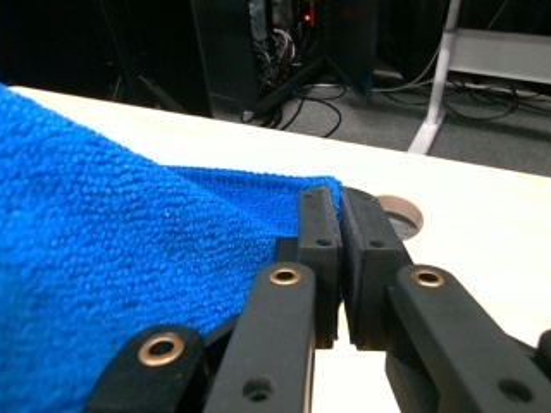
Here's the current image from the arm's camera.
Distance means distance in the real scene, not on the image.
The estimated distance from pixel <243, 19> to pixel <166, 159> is 45.7 inches.
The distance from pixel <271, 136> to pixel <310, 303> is 12.3 inches.
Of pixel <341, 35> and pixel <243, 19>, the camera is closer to pixel <243, 19>.
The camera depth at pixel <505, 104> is 62.3 inches.
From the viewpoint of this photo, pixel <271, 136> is 14.4 inches away.
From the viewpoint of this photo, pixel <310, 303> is 2.5 inches away.
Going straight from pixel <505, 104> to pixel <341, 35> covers 31.0 inches.
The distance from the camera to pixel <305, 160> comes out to 13.0 inches.
